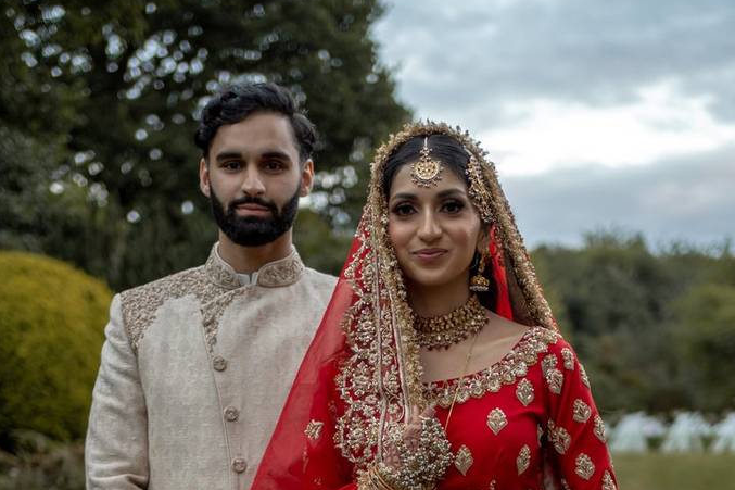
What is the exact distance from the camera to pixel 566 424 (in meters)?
2.59

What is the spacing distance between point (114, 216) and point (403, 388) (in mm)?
13582

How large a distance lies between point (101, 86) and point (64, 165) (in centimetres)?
197

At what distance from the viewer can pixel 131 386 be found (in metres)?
3.01

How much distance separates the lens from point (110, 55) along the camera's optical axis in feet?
71.7

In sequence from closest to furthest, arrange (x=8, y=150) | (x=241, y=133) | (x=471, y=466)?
(x=471, y=466) < (x=241, y=133) < (x=8, y=150)

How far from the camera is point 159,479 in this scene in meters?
2.94

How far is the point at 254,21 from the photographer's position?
2137cm

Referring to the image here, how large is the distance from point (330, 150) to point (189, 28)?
369cm

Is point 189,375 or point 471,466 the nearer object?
point 471,466

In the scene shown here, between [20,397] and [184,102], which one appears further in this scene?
[184,102]

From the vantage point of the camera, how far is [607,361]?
41.3 m

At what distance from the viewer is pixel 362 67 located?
73.5ft

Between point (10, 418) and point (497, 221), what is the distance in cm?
776

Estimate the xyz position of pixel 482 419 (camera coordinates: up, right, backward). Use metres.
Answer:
(-0.41, 0.27, -2.54)

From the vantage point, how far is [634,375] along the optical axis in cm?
3926

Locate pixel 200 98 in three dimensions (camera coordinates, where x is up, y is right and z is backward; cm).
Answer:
(294, -335, -2200)

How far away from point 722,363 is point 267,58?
2084cm

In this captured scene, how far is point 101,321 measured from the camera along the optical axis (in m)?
10.3

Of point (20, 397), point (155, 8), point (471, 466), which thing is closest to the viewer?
point (471, 466)

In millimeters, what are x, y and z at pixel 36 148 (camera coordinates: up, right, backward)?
(1434, -4915, -16323)

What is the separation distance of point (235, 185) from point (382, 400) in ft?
2.46

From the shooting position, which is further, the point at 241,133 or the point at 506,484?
the point at 241,133
